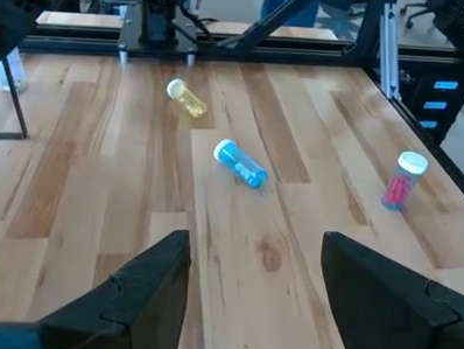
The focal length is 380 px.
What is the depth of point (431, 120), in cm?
76.0
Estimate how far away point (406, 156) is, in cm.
38.1
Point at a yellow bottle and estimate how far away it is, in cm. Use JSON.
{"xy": [177, 91], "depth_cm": 51.7}
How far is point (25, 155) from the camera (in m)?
0.415
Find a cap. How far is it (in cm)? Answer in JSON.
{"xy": [414, 162], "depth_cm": 37.4}
